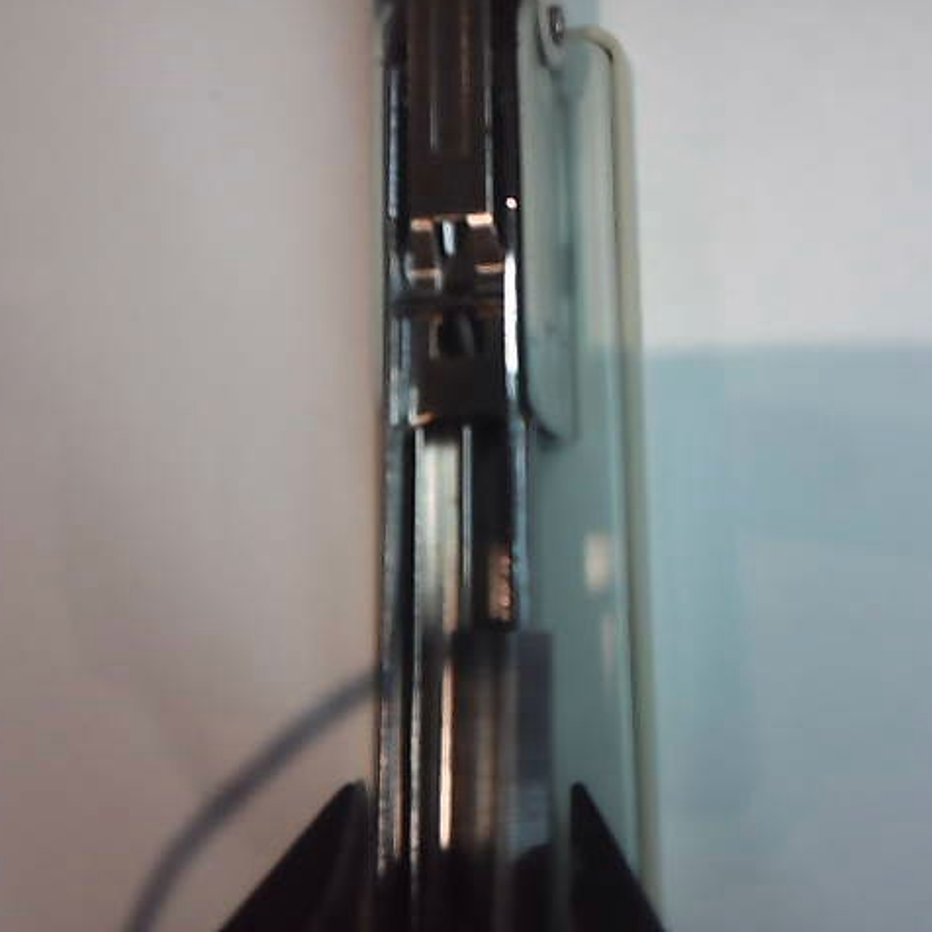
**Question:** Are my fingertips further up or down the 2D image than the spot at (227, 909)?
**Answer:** Up.

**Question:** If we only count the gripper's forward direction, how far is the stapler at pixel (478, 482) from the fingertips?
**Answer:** 0.022 meters.

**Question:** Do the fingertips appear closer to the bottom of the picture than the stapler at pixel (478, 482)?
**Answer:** Yes.

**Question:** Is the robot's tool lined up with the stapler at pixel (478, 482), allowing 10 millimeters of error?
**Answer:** No.

